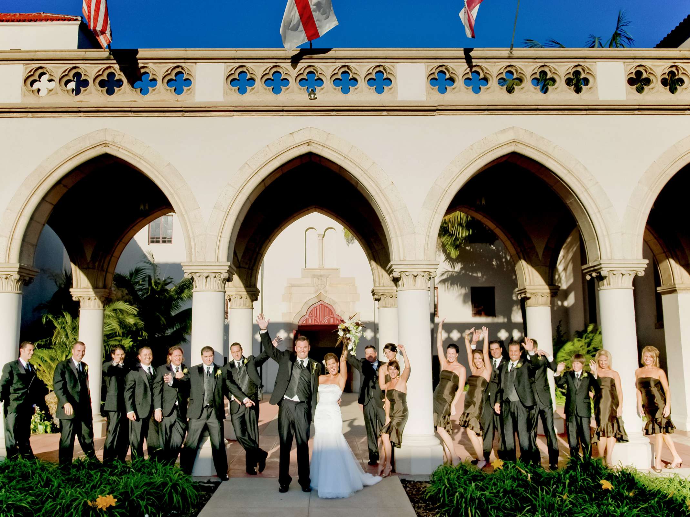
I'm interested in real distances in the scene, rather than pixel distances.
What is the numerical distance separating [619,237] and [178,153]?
6.73 metres

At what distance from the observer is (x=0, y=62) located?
8.91 meters

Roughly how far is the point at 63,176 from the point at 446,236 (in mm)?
13588

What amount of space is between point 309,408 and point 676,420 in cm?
886

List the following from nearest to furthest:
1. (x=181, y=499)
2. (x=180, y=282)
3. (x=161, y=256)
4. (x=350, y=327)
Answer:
(x=181, y=499) → (x=350, y=327) → (x=180, y=282) → (x=161, y=256)

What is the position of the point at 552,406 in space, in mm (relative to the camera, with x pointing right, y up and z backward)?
(2786, -1987, -7981)

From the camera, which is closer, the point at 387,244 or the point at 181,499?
the point at 181,499

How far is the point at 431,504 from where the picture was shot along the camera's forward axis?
6502mm

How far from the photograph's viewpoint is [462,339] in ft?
69.6

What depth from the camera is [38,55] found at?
8880 mm

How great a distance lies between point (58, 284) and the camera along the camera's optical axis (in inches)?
703

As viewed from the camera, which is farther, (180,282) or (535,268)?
(180,282)

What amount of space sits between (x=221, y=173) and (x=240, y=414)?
3.53 metres

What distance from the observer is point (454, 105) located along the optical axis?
353 inches

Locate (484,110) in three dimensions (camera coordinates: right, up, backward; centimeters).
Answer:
(212, 226, -903)

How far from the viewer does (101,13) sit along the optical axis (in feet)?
29.1

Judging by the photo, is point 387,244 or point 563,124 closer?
point 563,124

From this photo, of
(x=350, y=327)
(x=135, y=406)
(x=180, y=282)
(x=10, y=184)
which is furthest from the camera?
(x=180, y=282)

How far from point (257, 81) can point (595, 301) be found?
42.4 feet

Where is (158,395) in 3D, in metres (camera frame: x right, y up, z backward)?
(-2.36, -1.73, -7.40)

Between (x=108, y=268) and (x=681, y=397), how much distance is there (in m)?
11.8

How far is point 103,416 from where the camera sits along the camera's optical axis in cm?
1167

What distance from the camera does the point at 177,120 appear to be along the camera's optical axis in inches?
350
